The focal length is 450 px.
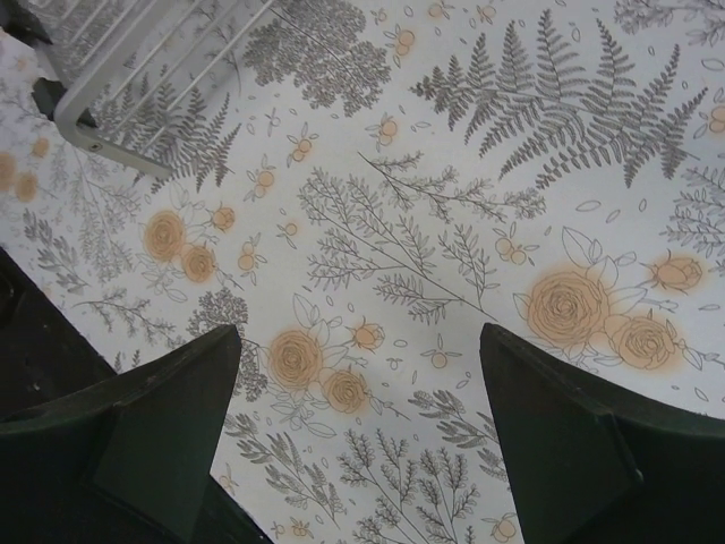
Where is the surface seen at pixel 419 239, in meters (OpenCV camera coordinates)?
(0.035, -0.023, 0.274)

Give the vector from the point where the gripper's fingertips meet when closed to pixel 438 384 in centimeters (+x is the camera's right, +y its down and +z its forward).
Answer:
(4.7, 4.5, 11.5)

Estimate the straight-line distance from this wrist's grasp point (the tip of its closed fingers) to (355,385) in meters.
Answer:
0.142

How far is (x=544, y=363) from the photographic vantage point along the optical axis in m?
0.104

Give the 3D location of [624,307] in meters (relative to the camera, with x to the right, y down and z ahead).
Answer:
(0.139, 0.016, 0.234)

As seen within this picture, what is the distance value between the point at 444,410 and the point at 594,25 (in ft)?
0.773

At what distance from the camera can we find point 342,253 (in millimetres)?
292

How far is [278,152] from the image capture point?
0.314 m

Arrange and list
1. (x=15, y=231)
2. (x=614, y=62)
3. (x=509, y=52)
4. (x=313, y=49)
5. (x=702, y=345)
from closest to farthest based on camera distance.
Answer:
(x=702, y=345) < (x=614, y=62) < (x=509, y=52) < (x=313, y=49) < (x=15, y=231)

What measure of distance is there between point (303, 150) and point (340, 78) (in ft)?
0.177

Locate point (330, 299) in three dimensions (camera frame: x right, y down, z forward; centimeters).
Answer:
(-2.1, 1.5, 29.2)

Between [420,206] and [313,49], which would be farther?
[313,49]

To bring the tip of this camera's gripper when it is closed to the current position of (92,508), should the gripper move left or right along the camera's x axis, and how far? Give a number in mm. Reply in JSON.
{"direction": "left", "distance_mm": 42}

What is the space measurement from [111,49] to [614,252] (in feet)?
0.976

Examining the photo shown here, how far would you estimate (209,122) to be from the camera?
337 millimetres

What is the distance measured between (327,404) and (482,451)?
0.324 ft

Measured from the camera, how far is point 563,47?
25.3 cm

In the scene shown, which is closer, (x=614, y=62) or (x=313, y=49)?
(x=614, y=62)

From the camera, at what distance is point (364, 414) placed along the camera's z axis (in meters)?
0.280

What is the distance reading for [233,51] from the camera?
33.4 centimetres

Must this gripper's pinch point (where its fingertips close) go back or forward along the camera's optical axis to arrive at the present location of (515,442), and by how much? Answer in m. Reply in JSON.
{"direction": "back", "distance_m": 0.035}

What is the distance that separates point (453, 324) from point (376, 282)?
0.179 ft

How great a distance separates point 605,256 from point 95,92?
30.3 centimetres

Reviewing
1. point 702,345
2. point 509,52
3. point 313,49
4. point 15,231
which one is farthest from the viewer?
point 15,231

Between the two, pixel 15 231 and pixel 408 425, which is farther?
pixel 15 231

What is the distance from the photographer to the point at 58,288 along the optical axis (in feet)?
1.255

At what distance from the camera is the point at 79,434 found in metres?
0.067
